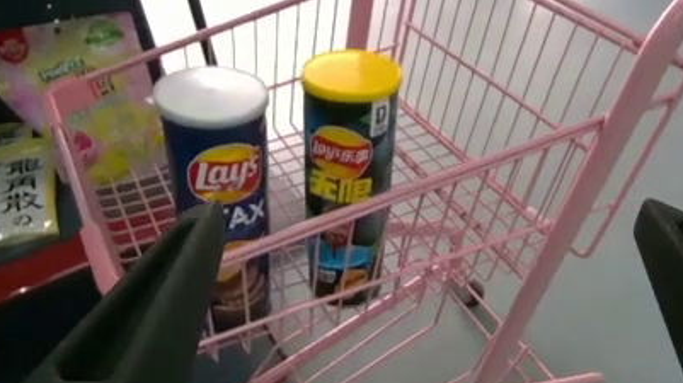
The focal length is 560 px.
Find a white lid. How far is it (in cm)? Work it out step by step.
Location: (210, 96)
Endpoints: (154, 97), (268, 97)
Span in the image = 268 - 154 = 114 px
True span ≈ 6.3 cm
Depth = focal length * true span / span in the image = 560 * 6.3 / 114 = 30.9 cm
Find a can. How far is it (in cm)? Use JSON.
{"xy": [350, 77], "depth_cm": 35.5}
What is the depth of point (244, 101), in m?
0.325
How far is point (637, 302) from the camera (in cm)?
124.5
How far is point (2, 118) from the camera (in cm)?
81.8
